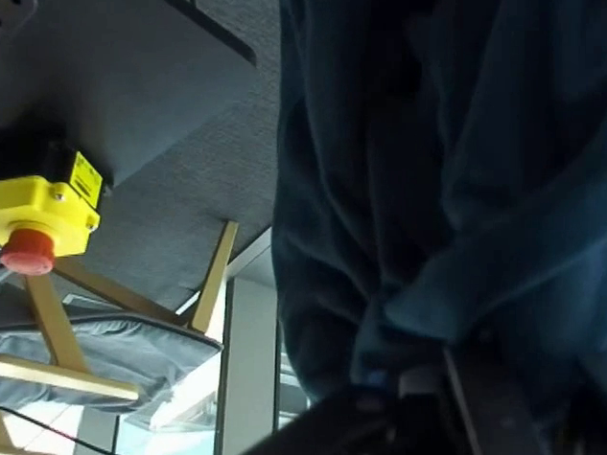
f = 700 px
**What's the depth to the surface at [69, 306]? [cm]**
Approximately 182.3 centimeters.

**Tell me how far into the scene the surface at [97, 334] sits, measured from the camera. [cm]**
Approximately 179.2 centimeters.

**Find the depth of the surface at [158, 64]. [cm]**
Approximately 53.1 centimeters.

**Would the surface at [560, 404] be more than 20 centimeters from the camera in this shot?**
No.

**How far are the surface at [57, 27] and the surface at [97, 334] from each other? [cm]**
Approximately 139.2 centimeters.

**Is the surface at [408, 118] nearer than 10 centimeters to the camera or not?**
No.

